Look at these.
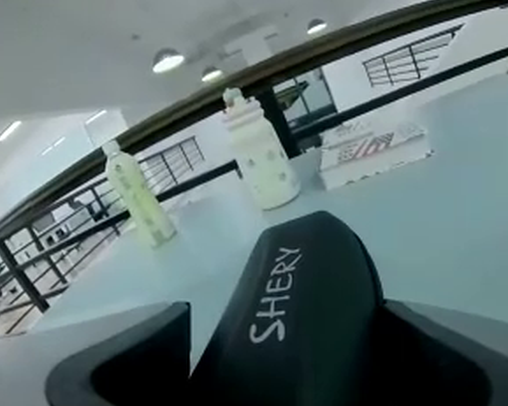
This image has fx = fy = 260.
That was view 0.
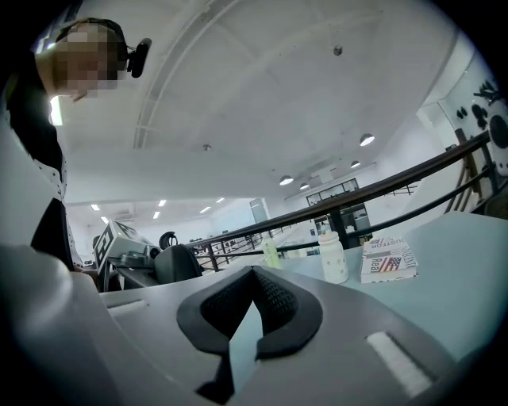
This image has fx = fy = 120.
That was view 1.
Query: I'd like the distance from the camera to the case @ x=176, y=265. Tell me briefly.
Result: Estimated at 4.3 inches.
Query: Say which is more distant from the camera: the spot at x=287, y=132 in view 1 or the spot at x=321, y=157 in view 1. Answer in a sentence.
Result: The spot at x=321, y=157 in view 1 lies farther out.
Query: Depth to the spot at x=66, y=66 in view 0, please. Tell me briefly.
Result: Looks like 126.8 inches.
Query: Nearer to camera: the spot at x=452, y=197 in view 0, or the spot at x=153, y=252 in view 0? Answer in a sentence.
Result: The spot at x=452, y=197 in view 0 is in front.
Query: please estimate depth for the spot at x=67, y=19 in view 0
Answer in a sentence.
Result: It's 102.2 inches away.
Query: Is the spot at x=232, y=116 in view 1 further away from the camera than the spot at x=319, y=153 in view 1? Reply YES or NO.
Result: NO
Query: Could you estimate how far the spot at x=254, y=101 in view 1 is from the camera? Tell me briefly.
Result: Roughly 84.9 inches from the viewpoint.
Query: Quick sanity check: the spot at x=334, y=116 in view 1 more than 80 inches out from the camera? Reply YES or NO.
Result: YES
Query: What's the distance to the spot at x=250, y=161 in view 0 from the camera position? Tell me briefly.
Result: 15.6 inches from the camera.
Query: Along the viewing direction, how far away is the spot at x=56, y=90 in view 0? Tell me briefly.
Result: 135.4 inches from the camera.
